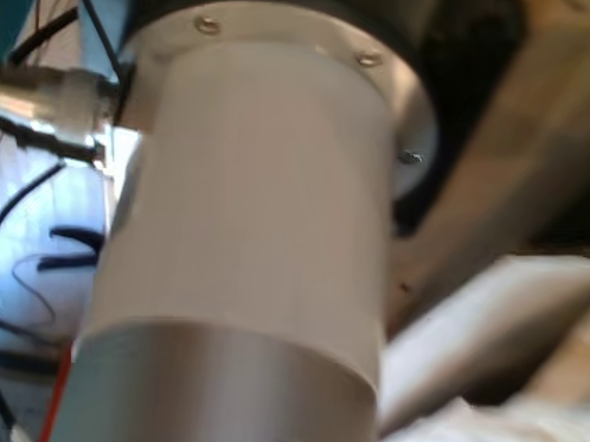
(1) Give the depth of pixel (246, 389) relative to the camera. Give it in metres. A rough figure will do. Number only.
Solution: 0.20
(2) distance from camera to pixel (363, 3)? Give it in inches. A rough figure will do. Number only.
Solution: 11
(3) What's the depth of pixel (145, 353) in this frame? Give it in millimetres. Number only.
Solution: 212
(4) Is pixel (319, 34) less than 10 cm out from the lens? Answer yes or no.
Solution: no
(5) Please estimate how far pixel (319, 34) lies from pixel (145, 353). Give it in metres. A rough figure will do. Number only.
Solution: 0.12
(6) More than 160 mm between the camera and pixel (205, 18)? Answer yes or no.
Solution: yes
